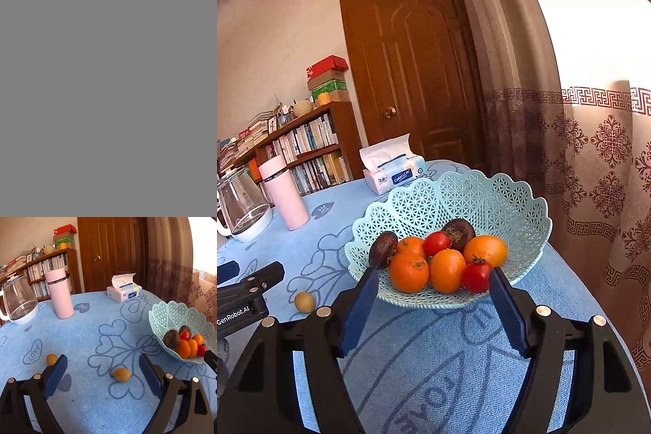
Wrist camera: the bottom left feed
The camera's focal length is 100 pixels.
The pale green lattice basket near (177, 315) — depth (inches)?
It's about 10.5 in away.
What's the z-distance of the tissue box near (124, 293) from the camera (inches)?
14.3 in.
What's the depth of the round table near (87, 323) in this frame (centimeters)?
I'd say 28.6 cm.
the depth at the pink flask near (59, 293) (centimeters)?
Approximately 26.8 cm.
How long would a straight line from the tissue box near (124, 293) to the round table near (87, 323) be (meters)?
Roughly 0.183 m in a straight line.
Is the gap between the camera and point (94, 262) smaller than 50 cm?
no
